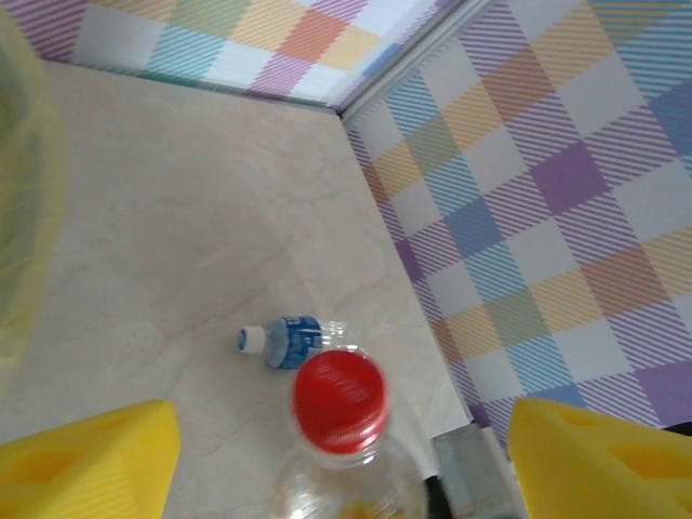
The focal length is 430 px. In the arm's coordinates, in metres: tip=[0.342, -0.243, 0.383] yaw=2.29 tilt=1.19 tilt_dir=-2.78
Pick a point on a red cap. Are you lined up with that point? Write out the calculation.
Red cap: at (340, 426)
Where the gripper would land if lowered vertically: (21, 514)
Error right in the image ~ 0.022 m
Error up in the image ~ 0.007 m
Image right, in the arm's axes = (cos(yaw), sin(yaw)) = (cos(2.29), sin(2.29)) = (-0.659, 0.752)
Image up, in the arm's axes = (-sin(yaw), cos(yaw)) = (-0.752, -0.659)
Move = error right * image right + error up * image up = 0.022 * (-0.659, 0.752) + 0.007 * (-0.752, -0.659) = (-0.020, 0.012) m
Goal = tip + move = (0.342, -0.243) + (-0.020, 0.012) = (0.322, -0.231) m
Distance to move = sqrt((-0.020)**2 + 0.012**2) = 0.023 m
Lined up (within 0.02 m)? 0.023 >= 0.02, so no
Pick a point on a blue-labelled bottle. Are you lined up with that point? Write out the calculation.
Blue-labelled bottle: at (292, 340)
Where the gripper would land if lowered vertically: (21, 514)
Error right in the image ~ 0.190 m
Error up in the image ~ 0.174 m
Image right, in the arm's axes = (cos(yaw), sin(yaw)) = (cos(2.29), sin(2.29)) = (-0.659, 0.752)
Image up, in the arm's axes = (-sin(yaw), cos(yaw)) = (-0.752, -0.659)
Move = error right * image right + error up * image up = 0.190 * (-0.659, 0.752) + 0.174 * (-0.752, -0.659) = (-0.256, 0.028) m
Goal = tip + move = (0.342, -0.243) + (-0.256, 0.028) = (0.086, -0.215) m
Distance to move = sqrt((-0.256)**2 + 0.028**2) = 0.258 m
Lined up (within 0.02 m)? 0.258 >= 0.02, so no
